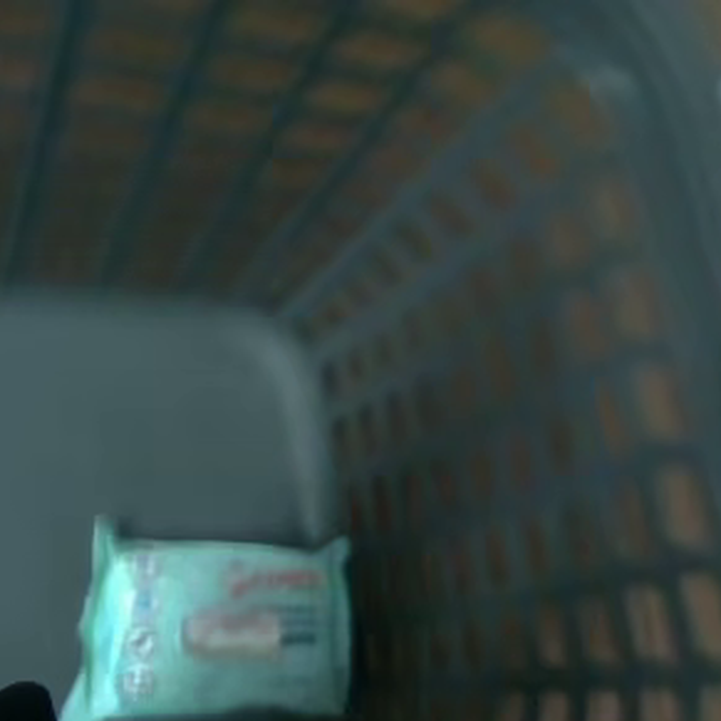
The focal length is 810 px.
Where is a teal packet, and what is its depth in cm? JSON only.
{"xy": [214, 623], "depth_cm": 33.6}
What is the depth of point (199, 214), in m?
0.33
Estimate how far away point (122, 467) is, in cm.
36.0
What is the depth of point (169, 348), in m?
0.38
